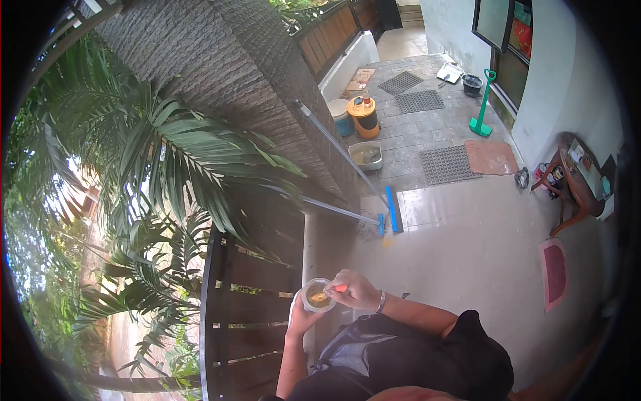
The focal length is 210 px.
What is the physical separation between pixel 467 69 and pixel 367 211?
2701 mm

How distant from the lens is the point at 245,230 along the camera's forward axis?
78.1cm

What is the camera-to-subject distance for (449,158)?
1.57 m

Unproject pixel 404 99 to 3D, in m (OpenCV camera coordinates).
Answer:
(1.075, -1.234, 2.150)

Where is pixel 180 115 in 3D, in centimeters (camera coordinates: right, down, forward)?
(-57.9, -35.5, 67.1)

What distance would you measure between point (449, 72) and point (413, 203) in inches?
88.58

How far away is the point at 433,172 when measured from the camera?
156.6 cm

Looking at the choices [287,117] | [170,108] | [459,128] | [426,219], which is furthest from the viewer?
[459,128]

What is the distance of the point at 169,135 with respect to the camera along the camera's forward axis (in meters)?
0.66

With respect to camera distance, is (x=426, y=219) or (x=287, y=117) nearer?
(x=287, y=117)

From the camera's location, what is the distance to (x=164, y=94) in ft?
1.84

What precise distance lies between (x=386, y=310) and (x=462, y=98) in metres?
2.59

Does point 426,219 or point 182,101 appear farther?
point 426,219

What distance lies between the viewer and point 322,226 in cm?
151.5

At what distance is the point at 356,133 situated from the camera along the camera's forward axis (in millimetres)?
2143

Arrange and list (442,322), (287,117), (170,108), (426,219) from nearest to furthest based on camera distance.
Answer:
(442,322) → (170,108) → (287,117) → (426,219)

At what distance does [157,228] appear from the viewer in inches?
27.59

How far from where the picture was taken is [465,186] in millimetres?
1410

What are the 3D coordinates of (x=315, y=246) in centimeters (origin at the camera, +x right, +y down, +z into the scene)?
(-1.3, 32.7, 143.5)

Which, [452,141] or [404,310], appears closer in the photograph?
[404,310]

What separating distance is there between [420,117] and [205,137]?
2170 millimetres

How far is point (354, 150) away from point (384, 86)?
1.29 metres

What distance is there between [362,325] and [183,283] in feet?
5.04
